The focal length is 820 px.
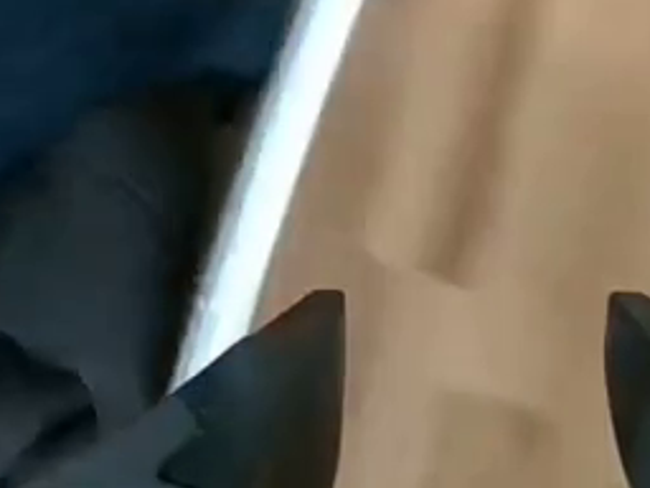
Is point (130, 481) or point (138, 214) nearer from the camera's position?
point (130, 481)

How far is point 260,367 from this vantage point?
0.082m

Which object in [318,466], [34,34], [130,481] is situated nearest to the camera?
[130,481]

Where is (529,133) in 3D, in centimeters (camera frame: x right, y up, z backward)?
(8.1, 4.4, -31.7)

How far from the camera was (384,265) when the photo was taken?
30.6cm

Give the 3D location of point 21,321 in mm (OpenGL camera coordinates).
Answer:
(-96, -24, -275)

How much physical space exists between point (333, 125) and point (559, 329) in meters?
0.121

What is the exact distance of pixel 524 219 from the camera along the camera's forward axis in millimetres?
318

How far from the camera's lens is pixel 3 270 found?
0.275m

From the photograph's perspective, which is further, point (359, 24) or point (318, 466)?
point (359, 24)

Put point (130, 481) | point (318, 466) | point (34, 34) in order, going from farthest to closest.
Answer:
point (34, 34) > point (318, 466) > point (130, 481)

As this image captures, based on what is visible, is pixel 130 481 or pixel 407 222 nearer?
pixel 130 481

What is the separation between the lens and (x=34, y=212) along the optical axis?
0.910 ft

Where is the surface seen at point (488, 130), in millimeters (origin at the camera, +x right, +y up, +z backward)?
(64, 44, -313)

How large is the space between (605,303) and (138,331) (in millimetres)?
181

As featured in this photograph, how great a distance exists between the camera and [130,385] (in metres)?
0.281

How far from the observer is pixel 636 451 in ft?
0.304

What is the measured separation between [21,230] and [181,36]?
8.2 cm

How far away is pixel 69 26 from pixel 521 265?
18.4cm

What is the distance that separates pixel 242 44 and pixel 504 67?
3.99 inches

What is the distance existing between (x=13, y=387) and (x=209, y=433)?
0.747 ft

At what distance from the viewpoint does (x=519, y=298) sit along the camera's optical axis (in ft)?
1.046

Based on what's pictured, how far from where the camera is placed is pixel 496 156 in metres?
0.314
